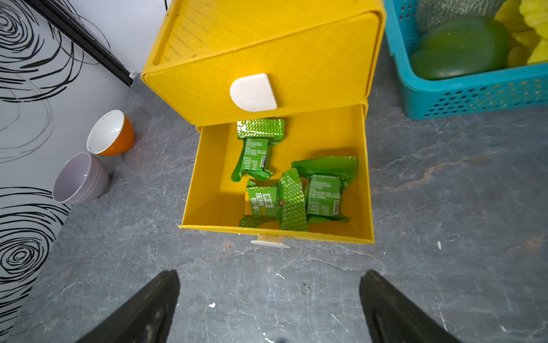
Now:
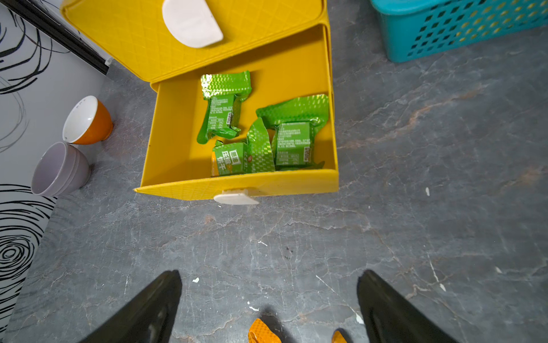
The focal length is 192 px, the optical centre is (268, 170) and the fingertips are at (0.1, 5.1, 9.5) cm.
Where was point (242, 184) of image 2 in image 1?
[282, 235]
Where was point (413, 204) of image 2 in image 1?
[426, 256]
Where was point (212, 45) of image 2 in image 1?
[265, 111]
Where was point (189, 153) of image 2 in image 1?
[219, 185]
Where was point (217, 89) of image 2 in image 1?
[251, 130]
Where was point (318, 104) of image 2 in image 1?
[349, 163]
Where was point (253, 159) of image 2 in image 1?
[284, 204]
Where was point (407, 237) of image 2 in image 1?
[420, 287]
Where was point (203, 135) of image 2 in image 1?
[236, 174]
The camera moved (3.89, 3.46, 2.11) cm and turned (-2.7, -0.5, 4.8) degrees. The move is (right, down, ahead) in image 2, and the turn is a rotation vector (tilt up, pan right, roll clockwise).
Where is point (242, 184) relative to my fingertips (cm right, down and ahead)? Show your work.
Same point in image 1: (282, 235)
Lens distortion: small
Corrected for the turn = (282, 235) rotated by (2.7, 0.5, -4.8) degrees = (288, 224)
Parallax in x = 288 - 242 = 46 px
Pixels from centre = 288 - 268 = 20 px
Depth = (focal length * move right - pixels from centre * move ahead) / parallax = (192 * 3.89 - 20 * 2.11) / 46 = (746.88 - 42.2) / 46 = 704.68 / 46 = 15.3 cm
Right of the camera = (x - centre x) * depth / focal length = (242 - 268) * 15.3 / 192 = -2.1 cm
Down from the camera = (y - centre y) * depth / focal length = (184 - 170) * 15.3 / 192 = 1.1 cm
Offset = (right, down, depth) - fingertips = (-2.1, 1.1, 15.3) - (0.1, 5.1, 9.5) = (-2.2, -4.0, 5.8) cm
Between the fingers? no
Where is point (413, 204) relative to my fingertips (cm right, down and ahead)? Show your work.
Same point in image 1: (426, 256)
Lens distortion: small, but non-square pixels can throw off triangulation
Depth by eye ~ 21.6 cm
Right of the camera ~ 16.5 cm
Down from the camera ~ 3.6 cm
Offset = (right, down, depth) - fingertips = (16.5, 3.6, 21.6) - (0.1, 5.1, 9.5) = (16.4, -1.5, 12.1) cm
Between the fingers? no
